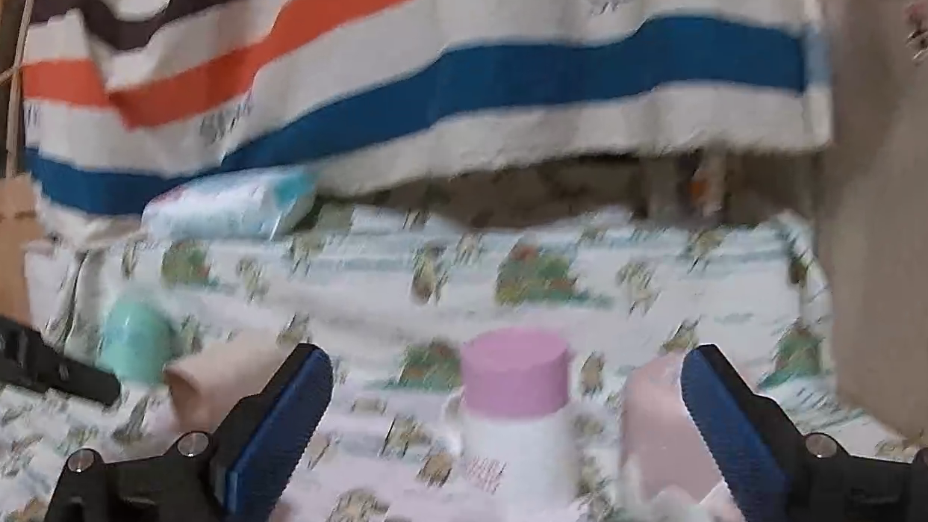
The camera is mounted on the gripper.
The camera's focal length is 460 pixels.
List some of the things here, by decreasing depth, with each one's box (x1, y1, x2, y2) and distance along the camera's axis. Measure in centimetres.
- mint green cup: [97, 295, 176, 385], 37.0 cm
- pink toilet paper roll: [164, 333, 291, 432], 27.6 cm
- white bottle with pink lid: [444, 328, 579, 512], 23.8 cm

